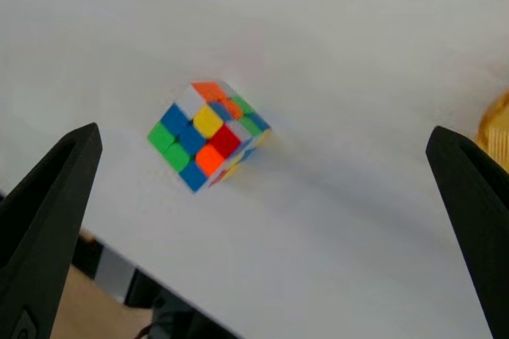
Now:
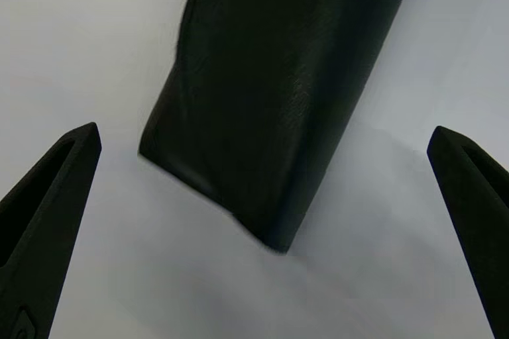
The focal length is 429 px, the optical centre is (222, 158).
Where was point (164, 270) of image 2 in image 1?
[136, 34]
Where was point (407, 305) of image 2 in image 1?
[241, 18]
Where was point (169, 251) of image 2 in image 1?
[136, 25]
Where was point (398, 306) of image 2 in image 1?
[237, 19]
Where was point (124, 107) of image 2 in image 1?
out of view
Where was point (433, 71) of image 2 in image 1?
out of view
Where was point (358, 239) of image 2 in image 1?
out of view
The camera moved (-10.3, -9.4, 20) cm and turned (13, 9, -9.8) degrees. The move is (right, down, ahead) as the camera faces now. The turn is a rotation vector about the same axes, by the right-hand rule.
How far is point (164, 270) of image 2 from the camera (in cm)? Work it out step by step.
In image 1: (136, 34)
Lens distortion: small
Without the rotation = (136, 34) rotated by (-13, -9, 9.8) degrees = (83, 113)
Shift in y = 113 - 270 = -157 px
Pixels from centre = 113 - 158 = -45 px
Depth = (focal length * move down - pixels from centre * move ahead) / shift = (429 * (-9.4) - (-45) * 20) / (-157) = (-4032.6 - (-900)) / (-157) = -3132.6 / (-157) = 20.0 cm
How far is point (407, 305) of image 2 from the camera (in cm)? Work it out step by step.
In image 1: (241, 18)
Lens distortion: small
Without the rotation = (241, 18) rotated by (-13, -9, 9.8) degrees = (189, 119)
Shift in x = 189 - 407 = -218 px
Pixels from centre = 189 - 222 = -33 px
Depth = (focal length * move right - pixels from centre * move ahead) / shift = (429 * (-10.3) - (-33) * 20) / (-218) = (-4418.7 - (-660)) / (-218) = -3758.7 / (-218) = 17.2 cm
